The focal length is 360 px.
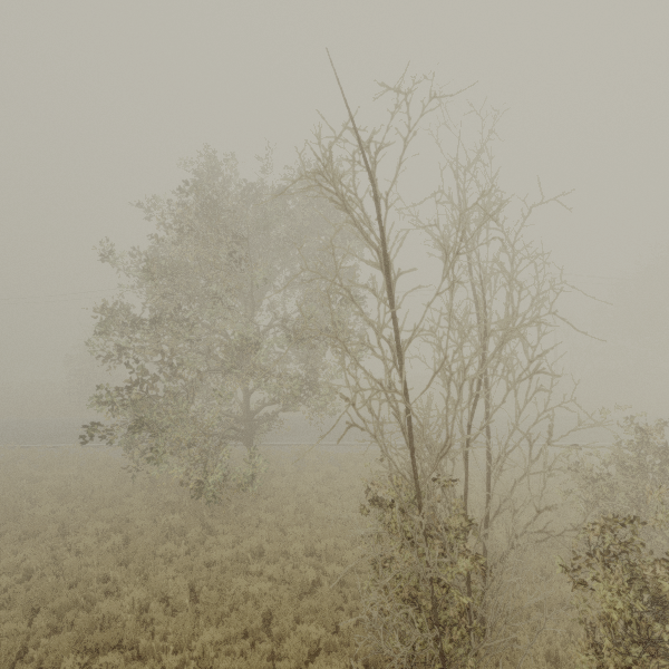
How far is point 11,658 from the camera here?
726cm

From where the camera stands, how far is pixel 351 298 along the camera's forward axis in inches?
208

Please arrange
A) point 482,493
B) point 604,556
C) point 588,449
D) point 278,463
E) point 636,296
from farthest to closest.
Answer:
point 636,296, point 588,449, point 278,463, point 482,493, point 604,556

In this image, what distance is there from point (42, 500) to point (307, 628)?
12741 mm

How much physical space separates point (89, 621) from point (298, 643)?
200 inches

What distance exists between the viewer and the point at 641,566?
504 centimetres

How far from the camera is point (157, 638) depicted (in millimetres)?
7898

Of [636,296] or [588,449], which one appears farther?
[636,296]

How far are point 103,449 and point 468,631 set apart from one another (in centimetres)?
2265

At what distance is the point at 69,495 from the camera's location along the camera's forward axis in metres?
14.6

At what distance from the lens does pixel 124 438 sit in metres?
14.1

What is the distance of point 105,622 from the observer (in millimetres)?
8652

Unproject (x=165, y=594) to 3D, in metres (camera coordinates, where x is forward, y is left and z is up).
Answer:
(9.32, 4.50, -6.95)

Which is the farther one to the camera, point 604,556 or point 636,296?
point 636,296

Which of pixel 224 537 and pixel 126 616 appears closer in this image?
pixel 126 616

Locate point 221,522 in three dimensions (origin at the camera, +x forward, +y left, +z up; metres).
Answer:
(12.91, 4.15, -6.91)

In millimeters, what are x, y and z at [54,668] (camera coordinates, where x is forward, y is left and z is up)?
(7233, 5828, -6949)

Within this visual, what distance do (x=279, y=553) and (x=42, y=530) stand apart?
29.3 ft

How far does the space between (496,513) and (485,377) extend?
2.92m

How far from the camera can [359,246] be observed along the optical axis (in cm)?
1490

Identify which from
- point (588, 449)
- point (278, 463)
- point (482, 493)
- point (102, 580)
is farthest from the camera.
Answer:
point (588, 449)

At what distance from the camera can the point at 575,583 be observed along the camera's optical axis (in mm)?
4888

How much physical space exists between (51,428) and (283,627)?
2599 cm
